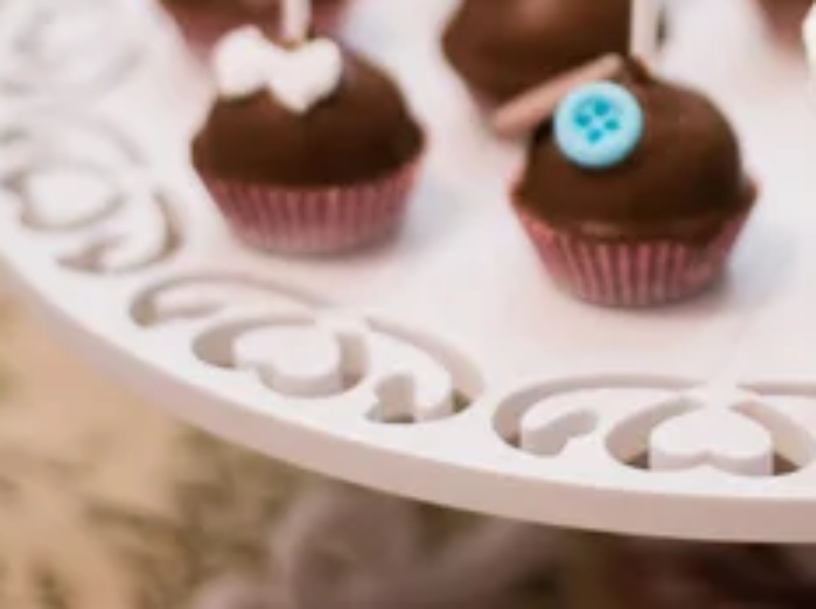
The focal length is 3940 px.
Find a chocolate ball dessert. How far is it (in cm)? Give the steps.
Pixel: (632, 190)
Edges: (614, 57), (649, 306)
Size in the image = sqrt((649 - 614)^2 + (306 - 57)^2) = 251 px
Physical size: about 4.4 cm
Depth = focal length * physical size / size in the image = 3940 * 4.4 / 251 = 69.1 cm
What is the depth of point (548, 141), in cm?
69.4
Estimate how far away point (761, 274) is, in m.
0.704
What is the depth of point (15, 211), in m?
0.712
